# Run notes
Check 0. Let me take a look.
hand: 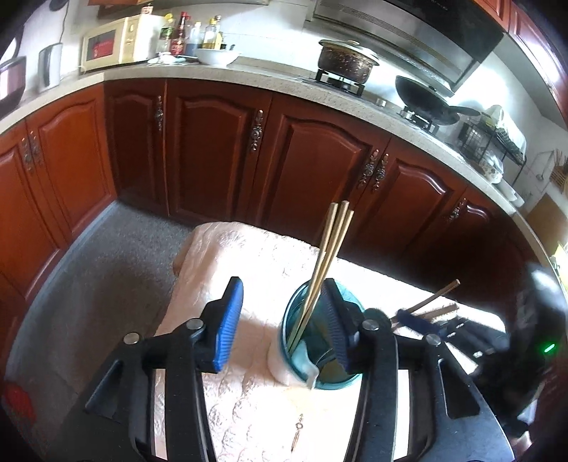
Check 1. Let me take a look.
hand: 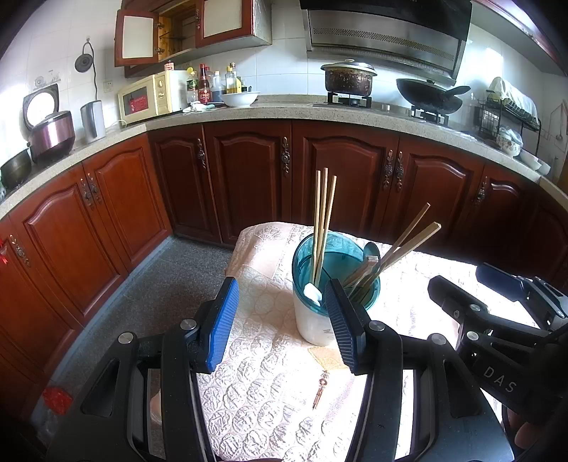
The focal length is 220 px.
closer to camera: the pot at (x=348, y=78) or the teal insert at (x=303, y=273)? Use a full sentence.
Between the pot at (x=348, y=78) and the teal insert at (x=303, y=273), the one closer to the camera is the teal insert.
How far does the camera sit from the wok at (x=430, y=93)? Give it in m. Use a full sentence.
The camera depth at the wok at (x=430, y=93) is 0.601 metres.
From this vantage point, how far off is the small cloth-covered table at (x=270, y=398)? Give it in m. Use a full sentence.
The camera sees the small cloth-covered table at (x=270, y=398) at a depth of 0.238 metres.
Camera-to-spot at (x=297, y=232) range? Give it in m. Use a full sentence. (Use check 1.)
The estimated depth of the spot at (x=297, y=232) from the camera is 0.465 metres.
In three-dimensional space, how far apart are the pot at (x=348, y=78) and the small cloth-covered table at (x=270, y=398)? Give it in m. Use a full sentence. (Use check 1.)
The estimated distance from the small cloth-covered table at (x=270, y=398) to the pot at (x=348, y=78) is 1.018 metres.
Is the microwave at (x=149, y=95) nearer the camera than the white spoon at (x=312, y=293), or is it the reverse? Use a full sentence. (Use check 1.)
Of the microwave at (x=149, y=95) and the white spoon at (x=312, y=293), nearest the camera position is the white spoon.
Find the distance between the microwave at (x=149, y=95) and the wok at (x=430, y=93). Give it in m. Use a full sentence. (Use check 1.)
The actual distance between the microwave at (x=149, y=95) and the wok at (x=430, y=93) is close to 1.493 metres.
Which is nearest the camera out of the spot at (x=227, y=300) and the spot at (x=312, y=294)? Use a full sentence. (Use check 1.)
Between the spot at (x=312, y=294) and the spot at (x=227, y=300), the nearer to the camera turns out to be the spot at (x=227, y=300).
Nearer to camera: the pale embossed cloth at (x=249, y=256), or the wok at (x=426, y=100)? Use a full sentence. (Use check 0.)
Measured from the camera, the closer of the pale embossed cloth at (x=249, y=256) and the wok at (x=426, y=100) is the pale embossed cloth.
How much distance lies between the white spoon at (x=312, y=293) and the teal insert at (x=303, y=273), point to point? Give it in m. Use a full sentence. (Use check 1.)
Going straight from the white spoon at (x=312, y=293) to the teal insert at (x=303, y=273) covers 0.036 metres.
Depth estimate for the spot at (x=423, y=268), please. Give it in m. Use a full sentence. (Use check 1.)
In camera coordinates, the spot at (x=423, y=268) has a depth of 0.371 metres.
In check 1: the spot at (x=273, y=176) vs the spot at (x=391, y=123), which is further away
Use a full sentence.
Of the spot at (x=273, y=176) and the spot at (x=391, y=123), the more remote from the camera is the spot at (x=273, y=176).
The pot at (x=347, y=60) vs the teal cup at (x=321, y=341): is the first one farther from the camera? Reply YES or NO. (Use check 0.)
YES
